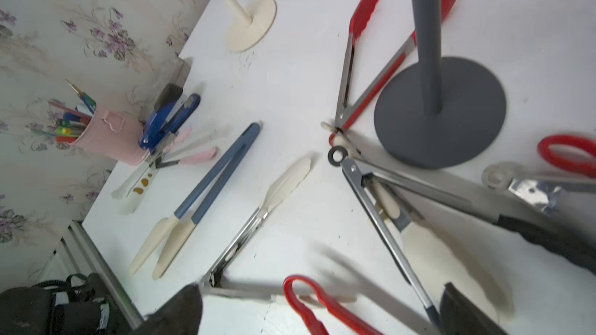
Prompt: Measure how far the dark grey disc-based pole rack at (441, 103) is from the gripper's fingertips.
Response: About 25.2 cm

